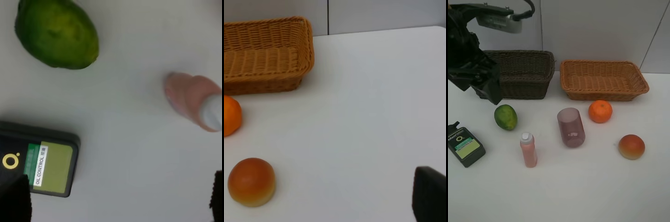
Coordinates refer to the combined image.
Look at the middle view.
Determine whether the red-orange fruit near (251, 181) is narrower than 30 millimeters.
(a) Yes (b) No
b
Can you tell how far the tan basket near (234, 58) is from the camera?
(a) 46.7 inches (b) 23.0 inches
b
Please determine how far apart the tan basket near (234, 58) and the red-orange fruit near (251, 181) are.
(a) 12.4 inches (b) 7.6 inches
a
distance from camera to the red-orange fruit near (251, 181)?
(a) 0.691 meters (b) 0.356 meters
b
